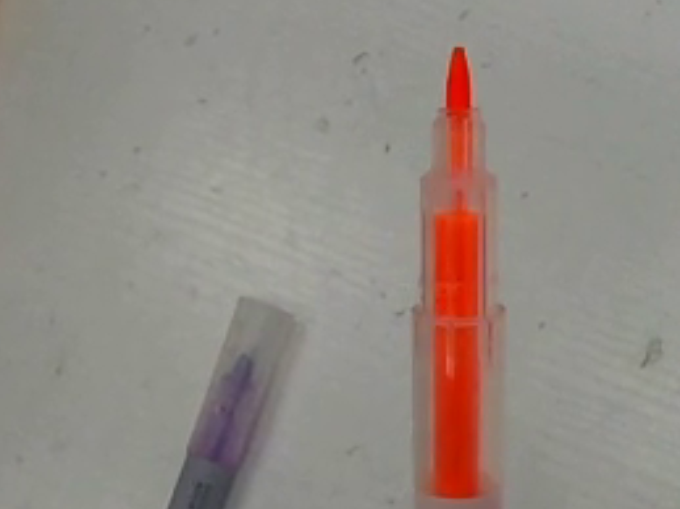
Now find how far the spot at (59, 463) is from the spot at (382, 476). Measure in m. about 0.080 m
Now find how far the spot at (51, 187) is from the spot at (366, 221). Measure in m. about 0.082 m
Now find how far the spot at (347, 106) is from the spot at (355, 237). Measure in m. about 0.033 m
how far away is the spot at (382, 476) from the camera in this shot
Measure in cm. about 23.5 cm
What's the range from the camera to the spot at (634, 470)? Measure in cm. about 22.1 cm
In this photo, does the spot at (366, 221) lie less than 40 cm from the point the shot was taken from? yes
